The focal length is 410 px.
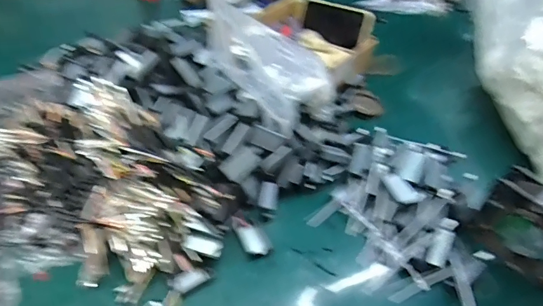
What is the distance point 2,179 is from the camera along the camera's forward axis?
0.484 m

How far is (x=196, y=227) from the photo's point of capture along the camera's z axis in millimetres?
529

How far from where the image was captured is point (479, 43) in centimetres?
93.7

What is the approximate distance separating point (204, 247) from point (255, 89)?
0.223 m

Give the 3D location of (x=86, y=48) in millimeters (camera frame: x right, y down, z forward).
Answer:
(-314, -177, 652)

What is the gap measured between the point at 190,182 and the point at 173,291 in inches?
5.19

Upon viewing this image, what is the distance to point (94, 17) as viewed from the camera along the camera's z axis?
1166 mm

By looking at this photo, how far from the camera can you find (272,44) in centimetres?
67.1

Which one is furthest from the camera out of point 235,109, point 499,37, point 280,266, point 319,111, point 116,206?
point 499,37

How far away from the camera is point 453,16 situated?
3.700 ft

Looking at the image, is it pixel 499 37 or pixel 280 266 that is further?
pixel 499 37

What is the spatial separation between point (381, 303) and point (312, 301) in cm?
8.5

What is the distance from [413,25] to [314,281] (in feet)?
3.040

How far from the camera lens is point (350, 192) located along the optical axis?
0.639 metres

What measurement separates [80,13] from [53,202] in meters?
0.901

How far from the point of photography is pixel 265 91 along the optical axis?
0.555m

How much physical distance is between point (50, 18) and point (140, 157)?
1027 millimetres

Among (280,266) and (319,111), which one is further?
(319,111)

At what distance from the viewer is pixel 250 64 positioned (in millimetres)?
568

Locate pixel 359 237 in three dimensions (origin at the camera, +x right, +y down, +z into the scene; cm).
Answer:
(12.0, 11.7, 59.0)

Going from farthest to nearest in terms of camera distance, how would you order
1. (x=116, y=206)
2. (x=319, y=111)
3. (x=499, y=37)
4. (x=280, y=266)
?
(x=499, y=37), (x=319, y=111), (x=280, y=266), (x=116, y=206)

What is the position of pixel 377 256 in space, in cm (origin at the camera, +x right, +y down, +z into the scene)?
(13.8, 13.7, 56.3)
